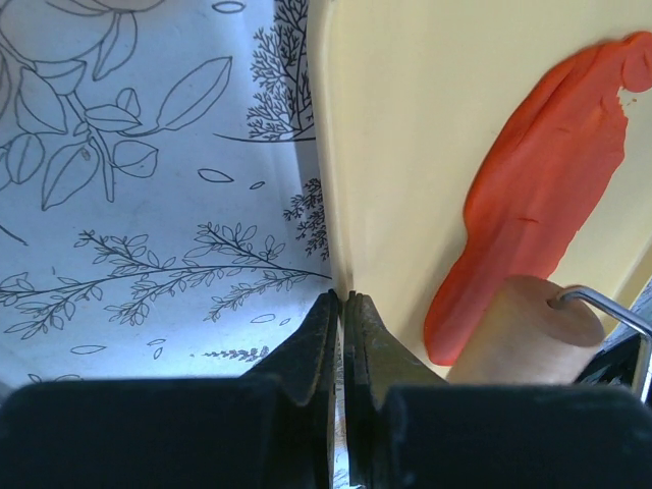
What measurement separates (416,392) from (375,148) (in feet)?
0.32

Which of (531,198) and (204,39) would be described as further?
(531,198)

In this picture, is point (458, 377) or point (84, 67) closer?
point (84, 67)

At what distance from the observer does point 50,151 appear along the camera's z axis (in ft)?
0.29

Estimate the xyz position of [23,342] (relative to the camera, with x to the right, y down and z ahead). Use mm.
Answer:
(-76, 25, 114)

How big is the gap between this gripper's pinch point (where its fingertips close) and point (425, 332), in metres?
0.07

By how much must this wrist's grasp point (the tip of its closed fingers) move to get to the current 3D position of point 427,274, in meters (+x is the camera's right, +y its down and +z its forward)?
(0.033, -0.008, 0.025)

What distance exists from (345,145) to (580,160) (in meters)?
0.11

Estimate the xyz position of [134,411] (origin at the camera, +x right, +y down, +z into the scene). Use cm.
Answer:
(-1.4, 1.2, 3.3)

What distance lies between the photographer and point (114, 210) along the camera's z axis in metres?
0.10

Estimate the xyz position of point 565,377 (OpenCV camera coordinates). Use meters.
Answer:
(0.088, 0.048, 0.153)

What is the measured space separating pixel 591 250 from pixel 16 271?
0.826 ft

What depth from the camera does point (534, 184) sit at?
162mm

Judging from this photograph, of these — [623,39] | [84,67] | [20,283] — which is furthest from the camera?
[623,39]

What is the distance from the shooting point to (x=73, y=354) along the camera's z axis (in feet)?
0.41

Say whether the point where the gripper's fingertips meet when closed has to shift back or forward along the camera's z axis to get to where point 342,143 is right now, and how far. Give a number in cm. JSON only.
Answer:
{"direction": "back", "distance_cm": 3.3}

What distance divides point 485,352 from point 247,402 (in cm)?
15.1

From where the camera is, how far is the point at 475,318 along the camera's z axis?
0.20m

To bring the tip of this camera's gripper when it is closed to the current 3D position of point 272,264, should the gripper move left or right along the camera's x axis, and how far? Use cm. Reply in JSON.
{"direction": "left", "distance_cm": 2.3}

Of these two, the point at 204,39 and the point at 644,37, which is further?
the point at 644,37

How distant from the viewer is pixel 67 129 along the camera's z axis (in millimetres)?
87

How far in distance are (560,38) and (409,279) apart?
95mm

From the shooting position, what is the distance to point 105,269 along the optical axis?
0.363ft

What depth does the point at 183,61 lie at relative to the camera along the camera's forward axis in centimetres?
8.8

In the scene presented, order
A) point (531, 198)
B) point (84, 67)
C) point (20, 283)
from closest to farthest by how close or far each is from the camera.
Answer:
point (84, 67) < point (20, 283) < point (531, 198)

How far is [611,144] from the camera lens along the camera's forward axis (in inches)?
6.69

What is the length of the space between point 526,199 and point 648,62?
0.06m
